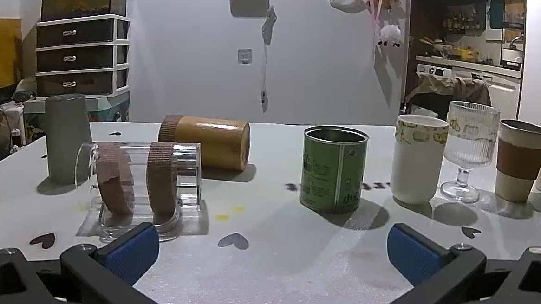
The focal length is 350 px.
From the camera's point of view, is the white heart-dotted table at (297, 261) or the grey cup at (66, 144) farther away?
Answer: The farther one is the grey cup.
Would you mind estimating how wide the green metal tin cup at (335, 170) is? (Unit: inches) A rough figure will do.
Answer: 3 in, roughly.
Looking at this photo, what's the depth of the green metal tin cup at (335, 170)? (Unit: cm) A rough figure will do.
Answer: Estimated at 36 cm.
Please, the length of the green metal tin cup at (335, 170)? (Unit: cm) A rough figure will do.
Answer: 10 cm end to end.
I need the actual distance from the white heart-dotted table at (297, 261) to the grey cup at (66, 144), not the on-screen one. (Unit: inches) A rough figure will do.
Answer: Roughly 13 in.
